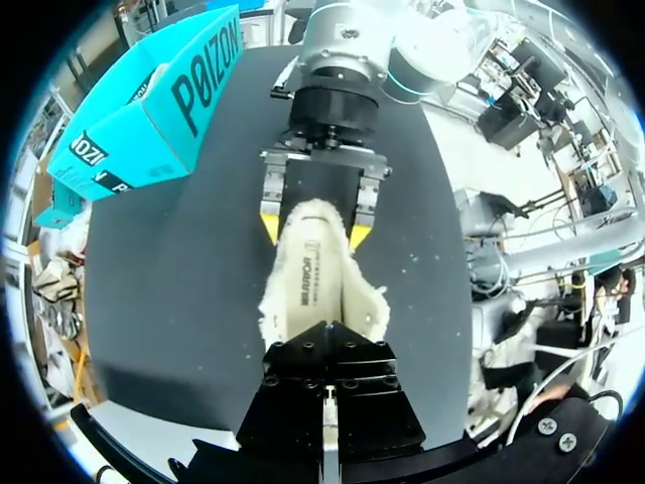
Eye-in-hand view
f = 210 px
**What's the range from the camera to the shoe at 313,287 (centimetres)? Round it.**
22 cm

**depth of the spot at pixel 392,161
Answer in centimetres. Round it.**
31 cm

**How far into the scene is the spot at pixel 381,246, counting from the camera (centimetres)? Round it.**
27 cm

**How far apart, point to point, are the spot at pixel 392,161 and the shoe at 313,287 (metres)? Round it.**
0.23 m

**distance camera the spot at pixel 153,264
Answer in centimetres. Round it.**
22 cm

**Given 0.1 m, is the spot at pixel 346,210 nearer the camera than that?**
no

